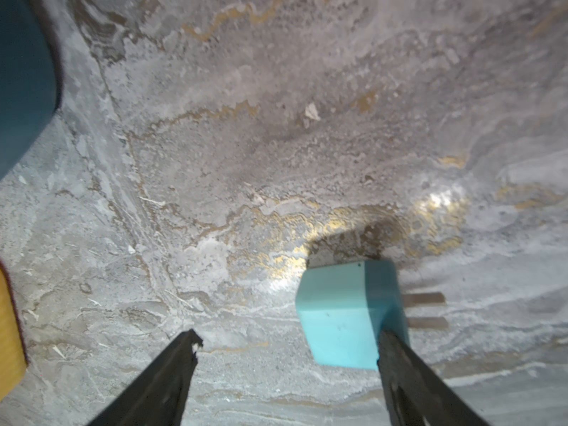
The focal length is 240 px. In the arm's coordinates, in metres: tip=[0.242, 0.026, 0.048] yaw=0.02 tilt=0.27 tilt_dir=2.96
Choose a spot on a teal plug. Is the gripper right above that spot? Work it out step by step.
Teal plug: pixel (341, 313)
Spot straight below the gripper: (301, 317)
Offset right in the picture ≈ 0.018 m
Offset up in the picture ≈ 0.008 m
Picture right, in the arm's axes = (cos(yaw), sin(yaw)) = (cos(0.02), sin(0.02)) = (1.000, 0.020)
Picture up, in the arm's axes = (-sin(yaw), cos(yaw)) = (-0.020, 1.000)
Move = offset right × picture right + offset up × picture up = 0.018 × (1.000, 0.020) + 0.008 × (-0.020, 1.000) = (0.018, 0.008) m
New position = tip + move = (0.242, 0.026) + (0.018, 0.008) = (0.260, 0.034) m
Length of the move = √(0.018² + 0.008²) = 0.01970 m
Lined up (within 0.02 m)? 0.01970 < 0.02, so yes
